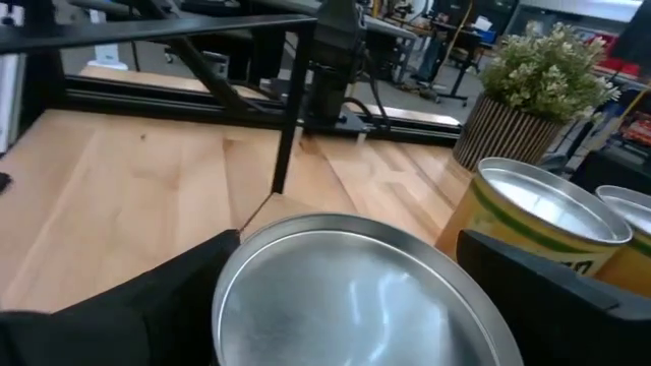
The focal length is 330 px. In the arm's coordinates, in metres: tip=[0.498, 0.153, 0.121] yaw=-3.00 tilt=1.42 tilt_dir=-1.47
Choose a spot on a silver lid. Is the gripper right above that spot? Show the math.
Silver lid: pixel (352, 295)
Where the gripper would land: (354, 240)
Offset right in the image ≈ -0.002 m
Offset up in the image ≈ -0.021 m
Image right, in the arm's axes = (cos(yaw), sin(yaw)) = (cos(-3.00), sin(-3.00)) = (-0.990, -0.141)
Image up, in the arm's axes = (-sin(yaw), cos(yaw)) = (0.141, -0.990)
Move = offset right · image right + offset up · image up = -0.002 · (-0.990, -0.141) + (-0.021) · (0.141, -0.990) = (-0.001, 0.021) m
Target = tip + move = (0.498, 0.153) + (-0.001, 0.021) = (0.497, 0.174) m
Length of the move = √((-0.001)² + 0.021²) = 0.021 m
Lined up (within 0.02 m)? 0.021 ≥ 0.02, so no
